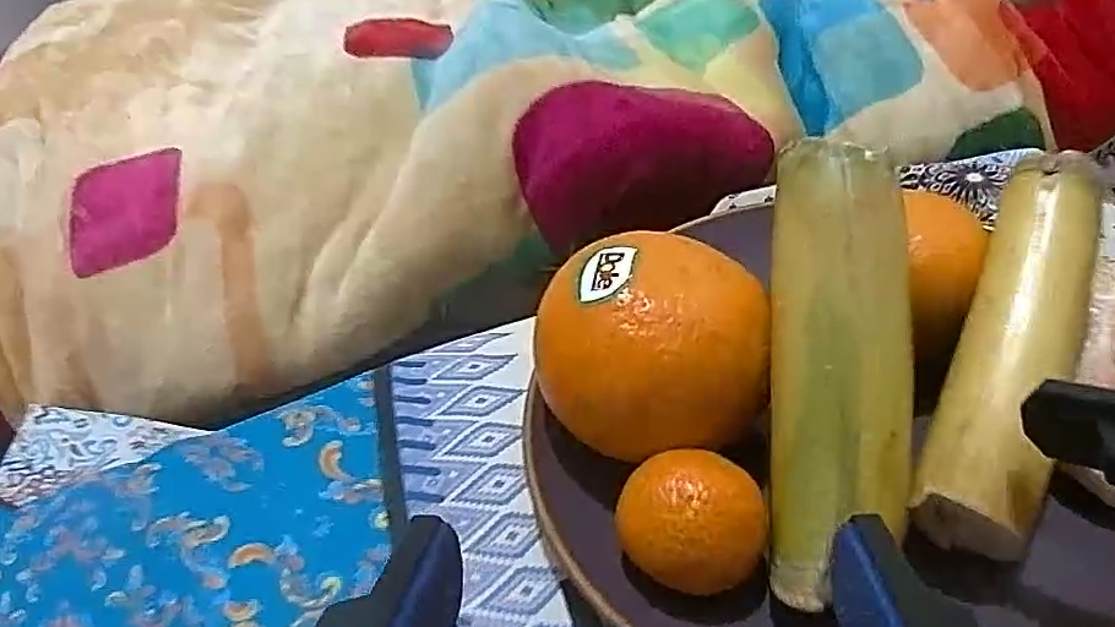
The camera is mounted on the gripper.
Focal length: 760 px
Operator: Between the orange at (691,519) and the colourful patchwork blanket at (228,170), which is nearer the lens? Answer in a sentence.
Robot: Checking the colourful patchwork blanket at (228,170) against the orange at (691,519), the one with less depth is the orange.
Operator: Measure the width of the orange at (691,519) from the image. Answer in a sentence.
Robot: The breadth of the orange at (691,519) is about 1.4 in.
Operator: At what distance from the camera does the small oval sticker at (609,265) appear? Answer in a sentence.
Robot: In camera coordinates, the small oval sticker at (609,265) has a depth of 7.3 in.
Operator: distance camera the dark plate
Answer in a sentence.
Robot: In camera coordinates, the dark plate has a depth of 6.3 in.
